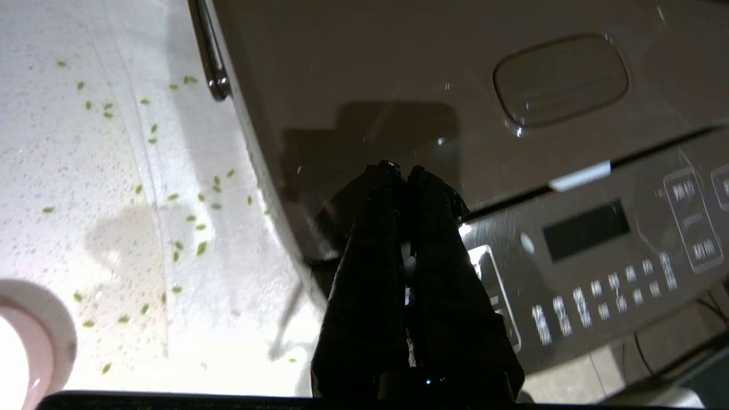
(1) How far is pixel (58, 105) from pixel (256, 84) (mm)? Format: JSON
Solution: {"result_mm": 299}
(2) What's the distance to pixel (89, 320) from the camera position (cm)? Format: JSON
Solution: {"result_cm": 31.7}
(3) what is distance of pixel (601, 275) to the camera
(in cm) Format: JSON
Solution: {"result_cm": 18.4}
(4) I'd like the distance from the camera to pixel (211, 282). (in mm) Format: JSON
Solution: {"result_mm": 339}
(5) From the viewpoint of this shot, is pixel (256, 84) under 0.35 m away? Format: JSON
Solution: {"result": true}
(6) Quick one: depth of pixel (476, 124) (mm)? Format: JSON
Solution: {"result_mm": 186}
